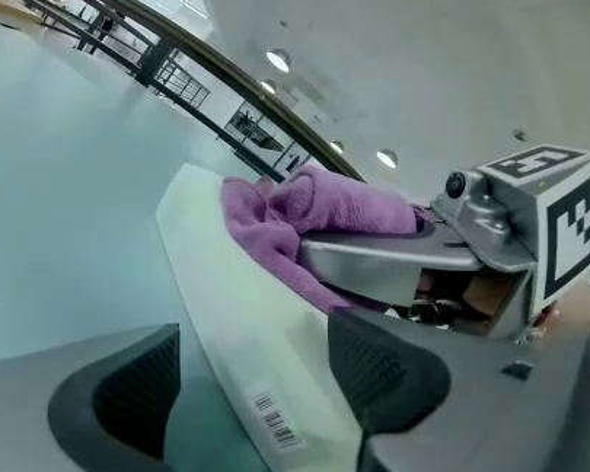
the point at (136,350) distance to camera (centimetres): 5.4
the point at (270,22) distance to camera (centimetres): 356.3
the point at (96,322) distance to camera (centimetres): 8.1
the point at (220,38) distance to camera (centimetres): 394.9
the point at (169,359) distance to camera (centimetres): 7.3
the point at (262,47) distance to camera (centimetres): 459.2
